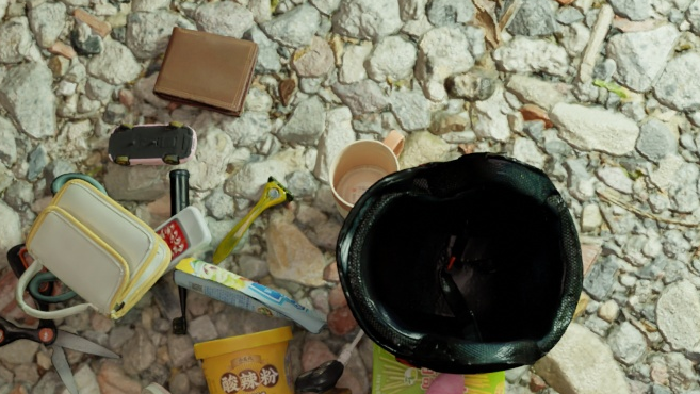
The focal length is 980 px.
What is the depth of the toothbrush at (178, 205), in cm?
124.2
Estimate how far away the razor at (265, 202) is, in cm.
123.8
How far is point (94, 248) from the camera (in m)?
1.166
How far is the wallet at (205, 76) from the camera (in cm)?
127.6
